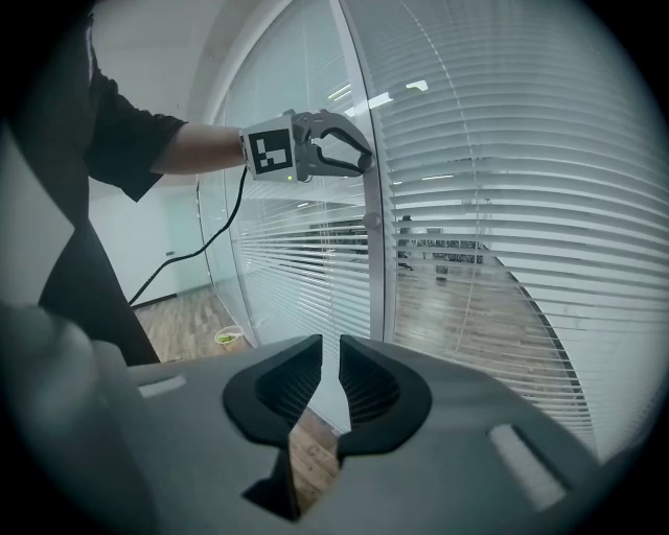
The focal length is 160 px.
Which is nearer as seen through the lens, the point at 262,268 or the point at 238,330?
the point at 262,268

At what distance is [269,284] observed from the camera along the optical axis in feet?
2.09

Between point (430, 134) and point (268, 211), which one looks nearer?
point (430, 134)

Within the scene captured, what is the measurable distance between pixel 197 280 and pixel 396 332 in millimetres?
3640

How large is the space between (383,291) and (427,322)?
0.358ft

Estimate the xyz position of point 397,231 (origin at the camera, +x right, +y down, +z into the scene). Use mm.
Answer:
(112, -58, 274)

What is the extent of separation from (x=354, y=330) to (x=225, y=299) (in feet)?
6.11

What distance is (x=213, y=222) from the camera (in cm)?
122.4

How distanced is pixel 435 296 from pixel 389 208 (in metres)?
0.18

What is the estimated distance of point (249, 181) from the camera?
0.58 metres

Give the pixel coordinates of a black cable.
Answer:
[199,251]

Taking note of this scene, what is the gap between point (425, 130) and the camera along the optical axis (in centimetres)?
20.0

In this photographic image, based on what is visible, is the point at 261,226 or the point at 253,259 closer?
the point at 261,226

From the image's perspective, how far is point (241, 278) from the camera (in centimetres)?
88.9

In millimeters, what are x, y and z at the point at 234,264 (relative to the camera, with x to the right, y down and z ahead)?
(-675, 12, 943)

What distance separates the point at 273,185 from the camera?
0.47 meters

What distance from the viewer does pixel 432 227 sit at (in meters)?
0.24

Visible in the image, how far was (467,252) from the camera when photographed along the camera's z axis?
0.21m
